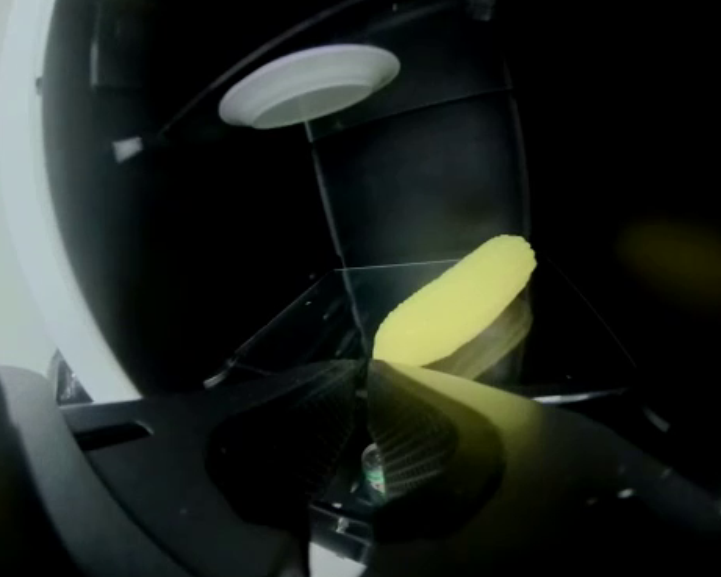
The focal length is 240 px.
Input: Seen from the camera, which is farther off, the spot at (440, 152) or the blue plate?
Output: No blue plate in this image
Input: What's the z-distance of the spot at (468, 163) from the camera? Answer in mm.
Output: Approximately 247 millimetres
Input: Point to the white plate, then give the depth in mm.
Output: (308, 85), 141 millimetres
